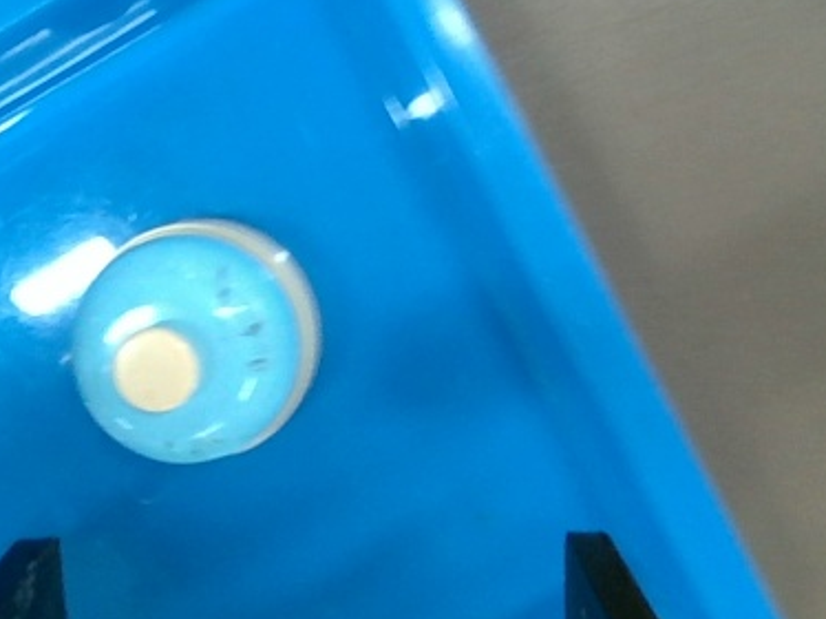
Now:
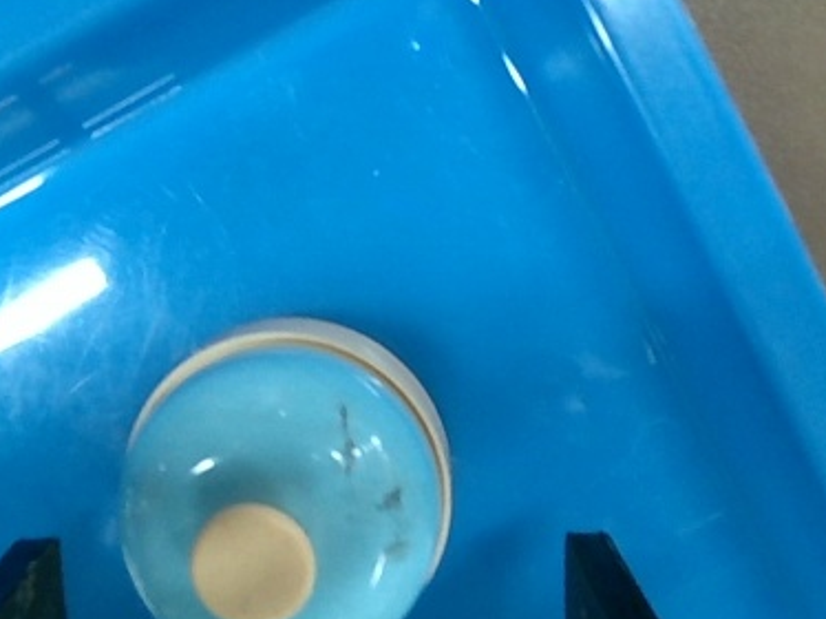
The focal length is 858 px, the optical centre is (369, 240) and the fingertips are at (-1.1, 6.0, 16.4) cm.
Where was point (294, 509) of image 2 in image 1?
[186, 334]
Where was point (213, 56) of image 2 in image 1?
[143, 24]
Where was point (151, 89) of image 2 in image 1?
[97, 48]
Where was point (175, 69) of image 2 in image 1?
[115, 33]
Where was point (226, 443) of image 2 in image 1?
[142, 294]
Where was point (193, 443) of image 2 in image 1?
[119, 297]
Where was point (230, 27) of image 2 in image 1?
[152, 4]
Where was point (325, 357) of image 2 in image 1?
[215, 238]
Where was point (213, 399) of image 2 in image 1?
[134, 265]
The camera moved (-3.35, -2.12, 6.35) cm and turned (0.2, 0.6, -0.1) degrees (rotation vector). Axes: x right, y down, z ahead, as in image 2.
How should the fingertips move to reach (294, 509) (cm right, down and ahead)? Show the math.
Match in image 1: (186, 334)
Lens distortion: small
Without the rotation = (186, 334) rotated by (-0.2, -0.6, 0.1) degrees = (176, 337)
Disparity in y = 337 - 509 = -172 px
Pixels from centre = 337 - 240 = 97 px
Depth = (focal length * move down - pixels from centre * move ahead) / disparity = (858 * (-2.12) - 97 * 6.35) / (-172) = (-1818.96 - 615.95) / (-172) = -2434.91 / (-172) = 14.2 cm
Right of the camera = (x - centre x) * depth / focal length = (294 - 369) * 14.2 / 858 = -1.2 cm
Down from the camera = (y - centre y) * depth / focal length = (509 - 240) * 14.2 / 858 = 4.5 cm
From the fingertips = (right, down, depth) - fingertips = (-1.2, 4.5, 14.2) - (-1.1, 6.0, 16.4) = (-0.1, -1.5, -2.2) cm
Between the fingers? maybe
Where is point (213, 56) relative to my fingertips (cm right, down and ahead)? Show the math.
Match in image 1: (143, 24)
Lens distortion: small
Without the rotation = (143, 24) rotated by (-0.2, -0.6, 0.1) degrees = (134, 26)
Disparity in x = 134 - 213 = -79 px
Pixels from centre = 134 - 369 = -235 px
Depth = (focal length * move right - pixels from centre * move ahead) / disparity = (858 * (-3.35) - (-235) * 6.35) / (-79) = (-2874.3 - (-1492.25)) / (-79) = -1382.05 / (-79) = 17.5 cm
Right of the camera = (x - centre x) * depth / focal length = (213 - 369) * 17.5 / 858 = -3.2 cm
Down from the camera = (y - centre y) * depth / focal length = (56 - 240) * 17.5 / 858 = -3.8 cm
From the fingertips = (right, down, depth) - fingertips = (-3.2, -3.8, 17.5) - (-1.1, 6.0, 16.4) = (-2.1, -9.8, 1.1) cm
Between the fingers? no
